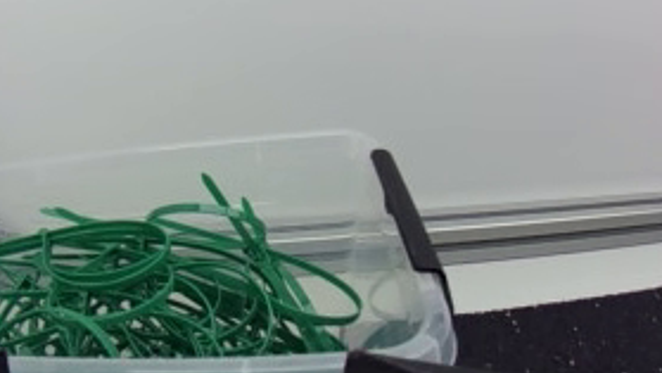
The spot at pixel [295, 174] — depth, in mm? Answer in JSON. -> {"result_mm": 332}
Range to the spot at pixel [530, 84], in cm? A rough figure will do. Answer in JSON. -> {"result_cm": 48}
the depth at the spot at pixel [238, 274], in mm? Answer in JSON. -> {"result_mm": 288}
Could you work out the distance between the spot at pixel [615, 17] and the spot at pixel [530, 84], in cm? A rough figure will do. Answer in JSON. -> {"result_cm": 12}
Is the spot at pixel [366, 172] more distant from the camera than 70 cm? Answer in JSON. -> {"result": false}
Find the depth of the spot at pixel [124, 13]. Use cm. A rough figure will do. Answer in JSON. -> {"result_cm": 42}
